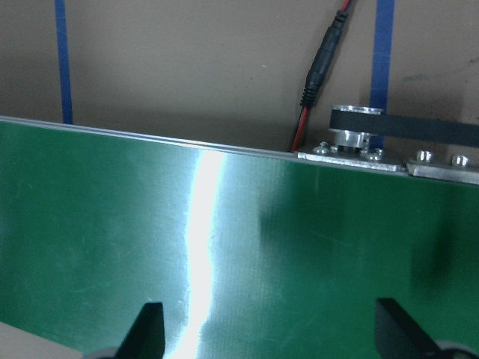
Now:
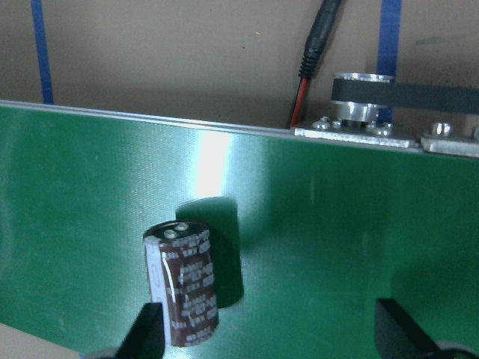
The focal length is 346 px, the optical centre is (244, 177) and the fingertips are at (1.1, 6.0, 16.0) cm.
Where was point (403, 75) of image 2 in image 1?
[393, 107]
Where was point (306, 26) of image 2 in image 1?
[307, 62]
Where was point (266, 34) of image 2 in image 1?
[272, 68]
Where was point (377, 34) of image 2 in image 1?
[370, 70]
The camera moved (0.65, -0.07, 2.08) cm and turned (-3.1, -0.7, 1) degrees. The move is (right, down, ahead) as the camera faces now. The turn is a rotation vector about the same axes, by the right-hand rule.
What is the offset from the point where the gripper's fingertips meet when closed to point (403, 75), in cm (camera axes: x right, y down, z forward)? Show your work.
In image 1: (393, 107)
Lens distortion: small
Corrected for the turn = (393, 107) rotated by (3.1, 0.7, -1) degrees = (399, 84)
Parallax in y = 84 - 75 = 9 px, too small to triangulate
Depth by eye ≈ 18.8 cm
Right of the camera = (x - centre x) · depth / focal length = (403 - 244) · 18.8 / 346 = 8.6 cm
Down from the camera = (y - centre y) · depth / focal length = (75 - 177) · 18.8 / 346 = -5.5 cm
Offset = (right, down, depth) - fingertips = (8.6, -5.5, 18.8) - (1.1, 6.0, 16.0) = (7.5, -11.5, 2.8) cm
Is that point where the fingertips would close? no
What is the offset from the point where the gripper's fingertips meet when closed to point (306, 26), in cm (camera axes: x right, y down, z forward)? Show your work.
In image 1: (307, 62)
Lens distortion: small
Corrected for the turn = (307, 62) rotated by (3.1, 0.7, -1) degrees = (310, 39)
Parallax in y = 39 - 26 = 13 px
Pixels from centre = 39 - 177 = -138 px
Depth = (focal length · move down - pixels from centre · move ahead) / parallax = (346 · (-0.07) - (-138) · 2.08) / 13 = (-24.22 - (-287.04)) / 13 = 262.82 / 13 = 20.2 cm
Right of the camera = (x - centre x) · depth / focal length = (306 - 244) · 20.2 / 346 = 3.6 cm
Down from the camera = (y - centre y) · depth / focal length = (26 - 177) · 20.2 / 346 = -8.8 cm
Offset = (right, down, depth) - fingertips = (3.6, -8.8, 20.2) - (1.1, 6.0, 16.0) = (2.5, -14.8, 4.2) cm
Is that point where the fingertips would close? no
